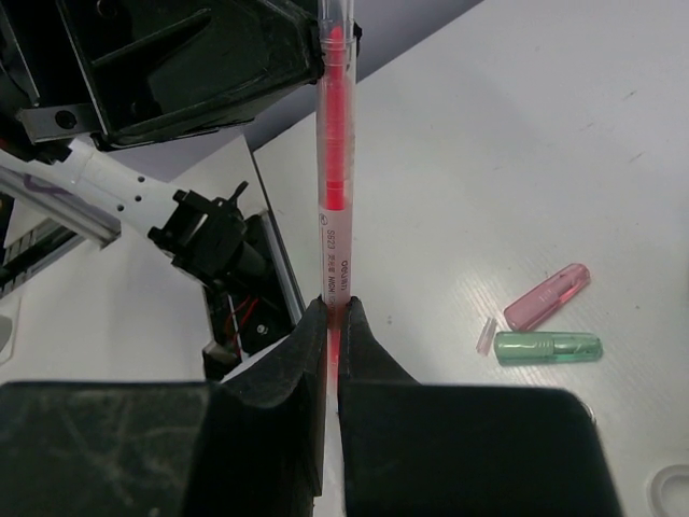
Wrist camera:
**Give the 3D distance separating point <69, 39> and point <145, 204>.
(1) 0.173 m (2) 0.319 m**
2

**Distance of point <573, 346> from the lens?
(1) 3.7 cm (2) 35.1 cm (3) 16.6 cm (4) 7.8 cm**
2

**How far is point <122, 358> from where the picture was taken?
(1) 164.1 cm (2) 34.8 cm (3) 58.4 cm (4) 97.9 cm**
3

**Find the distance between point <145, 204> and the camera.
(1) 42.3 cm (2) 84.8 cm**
1

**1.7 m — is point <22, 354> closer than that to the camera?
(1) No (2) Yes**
2

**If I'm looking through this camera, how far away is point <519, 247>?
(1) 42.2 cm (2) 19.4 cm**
1

